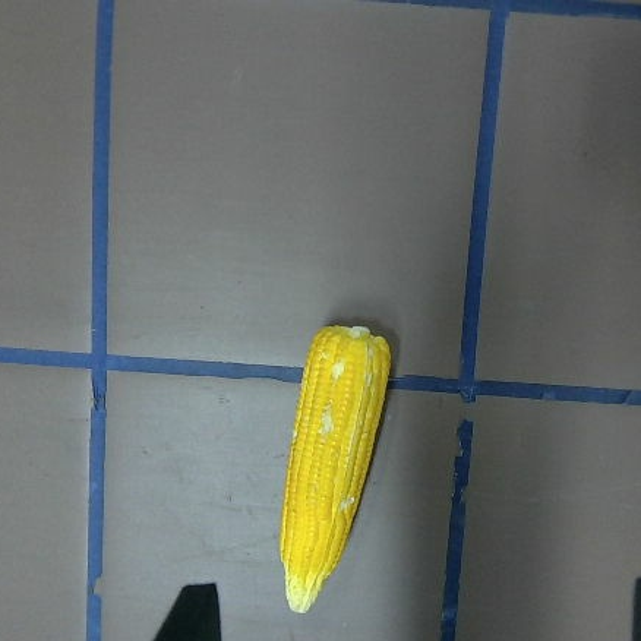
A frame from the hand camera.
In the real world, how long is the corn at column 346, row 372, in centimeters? Around 18.6 cm
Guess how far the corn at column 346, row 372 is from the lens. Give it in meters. Around 0.393 m
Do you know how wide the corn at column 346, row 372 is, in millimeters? Around 47 mm
